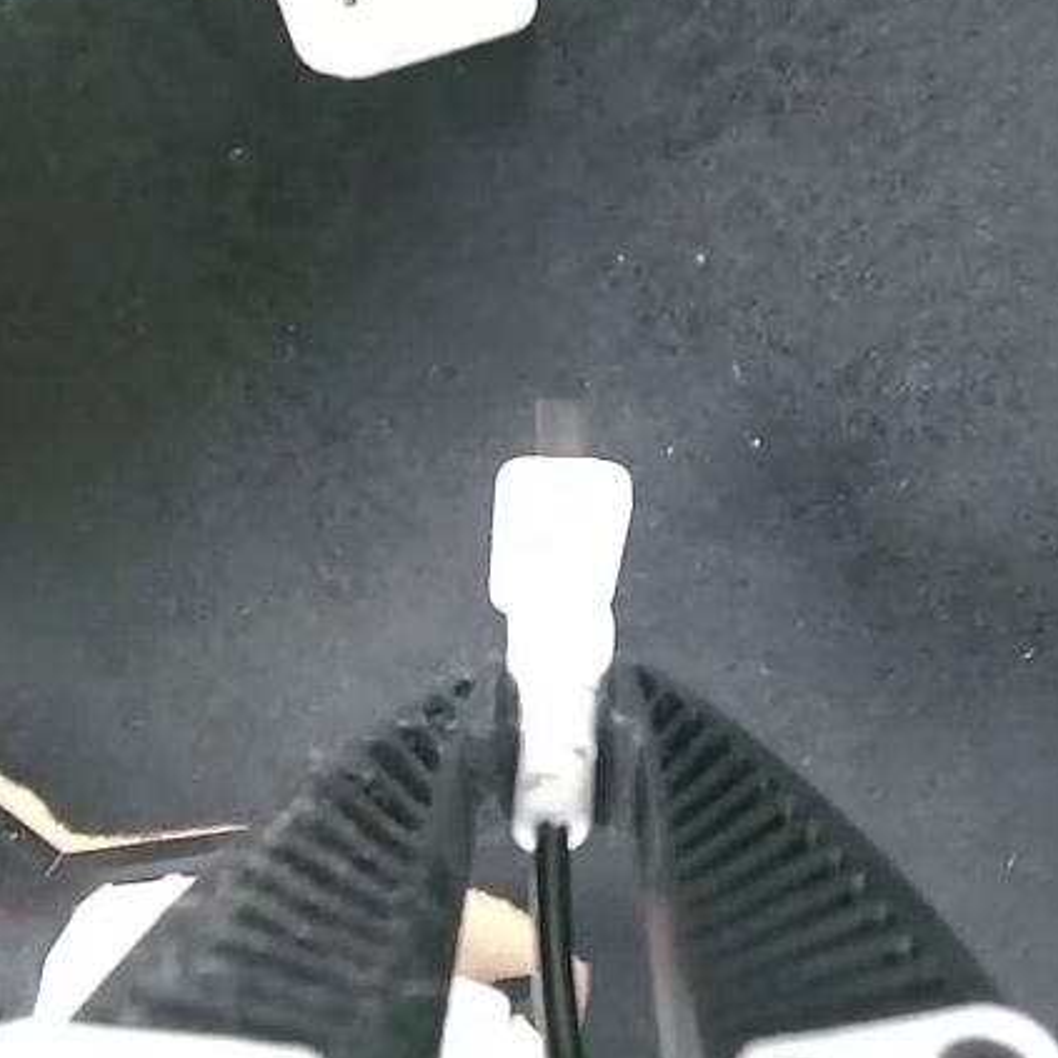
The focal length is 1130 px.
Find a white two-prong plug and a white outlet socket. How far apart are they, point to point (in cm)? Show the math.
White two-prong plug: pixel (561, 576), depth ≈ 12.7 cm
White outlet socket: pixel (401, 13), depth ≈ 15.3 cm
Difference across the image ≈ 7.8 cm
Depth difference = 15.3 - 12.7 = 2.6 cm
Distance = sqrt(difference across the image^2 + depth difference^2) = sqrt(7.8^2 + 2.6^2) = 8.2 cm
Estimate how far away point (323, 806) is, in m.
0.10
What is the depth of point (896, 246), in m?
0.16
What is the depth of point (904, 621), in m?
0.19
